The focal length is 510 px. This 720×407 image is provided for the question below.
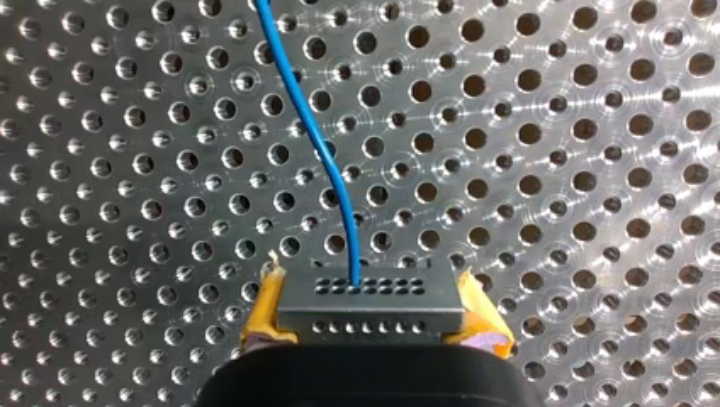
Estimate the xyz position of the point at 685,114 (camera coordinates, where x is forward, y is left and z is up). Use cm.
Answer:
(19.0, -11.9, 3.8)

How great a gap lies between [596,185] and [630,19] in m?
0.06

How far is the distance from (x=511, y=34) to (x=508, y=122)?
0.03m

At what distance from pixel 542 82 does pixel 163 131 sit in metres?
0.15

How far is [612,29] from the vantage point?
0.19 metres

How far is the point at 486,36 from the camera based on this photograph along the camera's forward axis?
0.19 metres

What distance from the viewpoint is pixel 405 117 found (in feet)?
0.67

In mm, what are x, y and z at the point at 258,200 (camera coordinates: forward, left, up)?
(218, 44, 7)

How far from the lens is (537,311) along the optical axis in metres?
0.21

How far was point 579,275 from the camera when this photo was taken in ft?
0.69

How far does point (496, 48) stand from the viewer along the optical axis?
193 mm

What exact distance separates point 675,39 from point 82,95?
0.770ft

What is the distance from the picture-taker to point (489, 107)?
198 mm

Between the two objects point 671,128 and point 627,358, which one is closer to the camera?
point 671,128

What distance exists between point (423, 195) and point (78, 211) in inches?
6.06

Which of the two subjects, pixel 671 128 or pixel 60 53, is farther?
pixel 60 53

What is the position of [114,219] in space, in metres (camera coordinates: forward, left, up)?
(0.231, 0.111, -0.001)

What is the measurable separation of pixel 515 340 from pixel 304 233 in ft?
0.33

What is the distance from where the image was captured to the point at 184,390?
245 millimetres

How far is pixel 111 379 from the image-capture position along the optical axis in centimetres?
24.9
